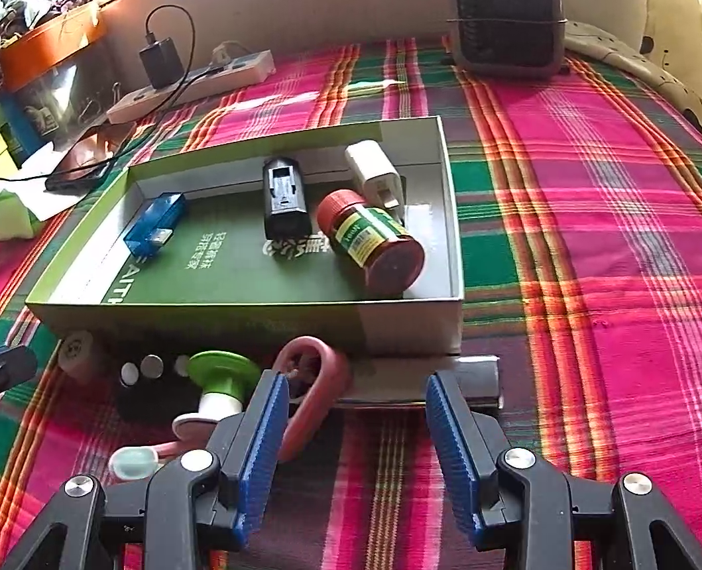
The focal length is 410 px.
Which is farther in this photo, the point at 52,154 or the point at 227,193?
the point at 52,154

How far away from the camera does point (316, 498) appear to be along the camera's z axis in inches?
5.32

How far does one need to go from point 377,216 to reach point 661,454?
0.527 feet

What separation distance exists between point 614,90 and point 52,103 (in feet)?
2.651

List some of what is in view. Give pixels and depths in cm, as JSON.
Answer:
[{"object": "white plug", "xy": [373, 166], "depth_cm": 20.7}, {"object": "red-capped bottle", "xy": [373, 236], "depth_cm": 17.3}, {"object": "green-and-white spool", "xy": [221, 375], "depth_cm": 15.1}, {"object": "blue USB stick", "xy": [154, 226], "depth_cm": 24.8}, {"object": "pink clip", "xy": [313, 385], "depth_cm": 14.0}, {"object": "black block", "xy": [285, 196], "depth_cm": 22.8}]

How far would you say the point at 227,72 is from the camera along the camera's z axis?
1.490 ft

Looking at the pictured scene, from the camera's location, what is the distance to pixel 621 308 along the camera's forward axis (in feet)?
0.528

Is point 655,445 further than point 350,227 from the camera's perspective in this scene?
No

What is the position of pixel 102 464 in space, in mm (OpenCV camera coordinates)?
(-118, 86, 154)

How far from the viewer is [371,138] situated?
249mm

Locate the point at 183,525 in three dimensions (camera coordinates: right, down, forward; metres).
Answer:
(-0.029, 0.043, 0.058)

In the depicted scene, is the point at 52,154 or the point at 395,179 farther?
the point at 52,154

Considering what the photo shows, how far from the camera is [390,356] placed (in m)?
0.164

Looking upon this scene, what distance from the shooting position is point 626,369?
0.462ft

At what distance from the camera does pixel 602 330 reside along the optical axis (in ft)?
0.511

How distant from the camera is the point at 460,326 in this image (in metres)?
0.150

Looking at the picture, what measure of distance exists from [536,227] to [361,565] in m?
0.184

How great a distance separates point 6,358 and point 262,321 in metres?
0.143
